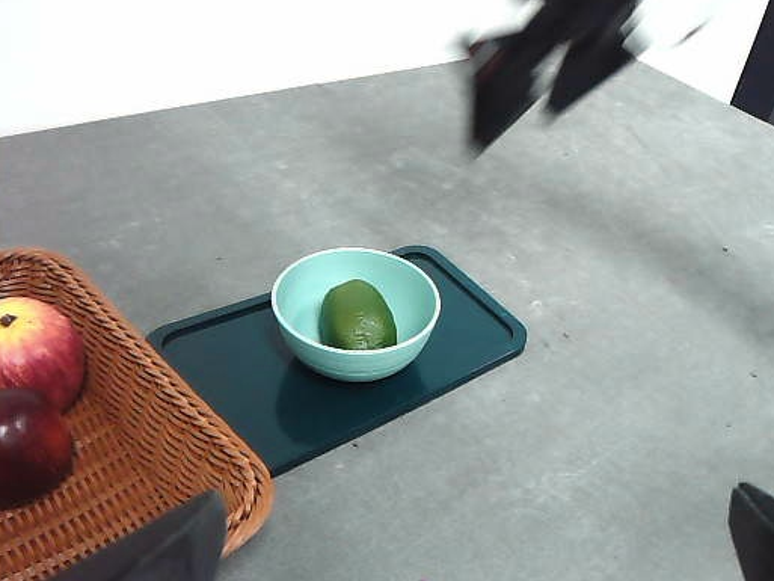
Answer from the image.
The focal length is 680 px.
Quick one: is the teal bowl located at (411, 295) leftward of the tool tip? Return JSON.
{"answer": true}
Lateral offset, tool tip to the wicker basket located at (153, 445)? In millimetres, please. Return JSON. Count right as positive.
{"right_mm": -201}
Find the distance between the wicker basket located at (153, 445) and the camera. In millimetres, please. Return JSON.
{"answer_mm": 420}
what depth is the teal bowl located at (411, 295) at
In millimetres, please. Return JSON.
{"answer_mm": 544}
